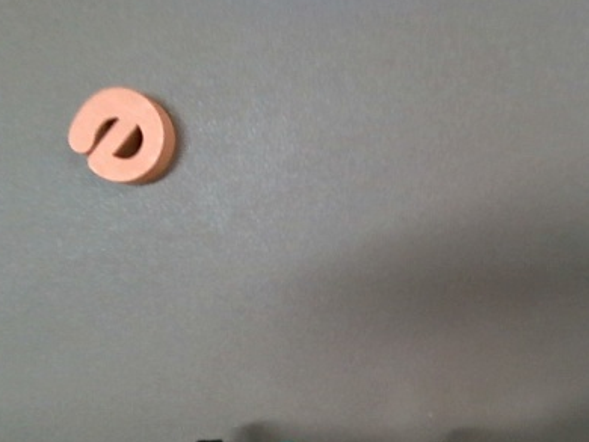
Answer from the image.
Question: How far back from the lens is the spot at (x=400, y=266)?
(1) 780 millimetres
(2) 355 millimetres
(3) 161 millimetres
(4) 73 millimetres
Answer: 3

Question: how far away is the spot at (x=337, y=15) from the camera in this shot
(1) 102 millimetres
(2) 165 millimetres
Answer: 2

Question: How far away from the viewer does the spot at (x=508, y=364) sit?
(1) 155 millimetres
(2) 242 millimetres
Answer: 1

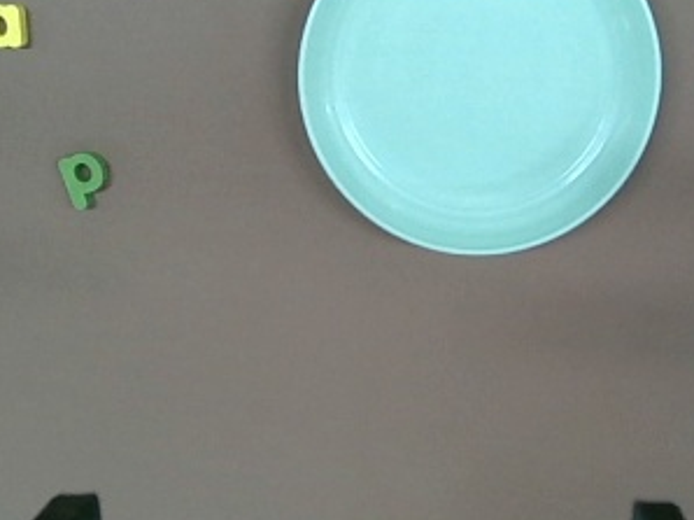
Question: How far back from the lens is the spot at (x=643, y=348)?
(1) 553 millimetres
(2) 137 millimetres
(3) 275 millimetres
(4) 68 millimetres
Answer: 1

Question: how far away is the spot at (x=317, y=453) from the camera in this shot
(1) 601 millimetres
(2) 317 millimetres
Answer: 1

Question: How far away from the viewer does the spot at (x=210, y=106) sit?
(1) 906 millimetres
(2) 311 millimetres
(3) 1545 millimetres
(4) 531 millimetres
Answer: 4

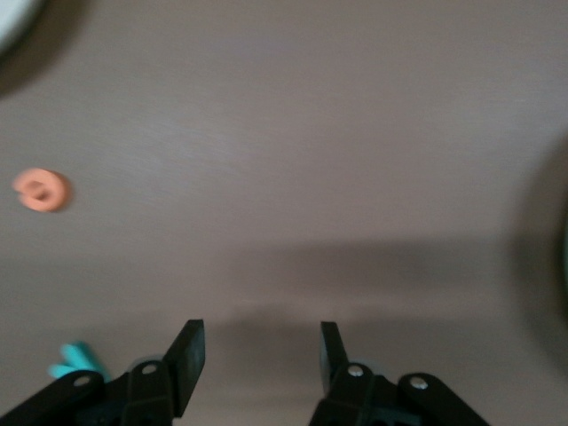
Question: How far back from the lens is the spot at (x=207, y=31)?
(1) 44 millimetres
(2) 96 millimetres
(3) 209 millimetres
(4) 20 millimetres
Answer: 3

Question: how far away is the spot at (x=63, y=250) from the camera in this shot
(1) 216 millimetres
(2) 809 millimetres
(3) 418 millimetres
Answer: 1

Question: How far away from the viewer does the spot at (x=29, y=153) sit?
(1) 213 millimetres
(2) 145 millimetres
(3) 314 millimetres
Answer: 1

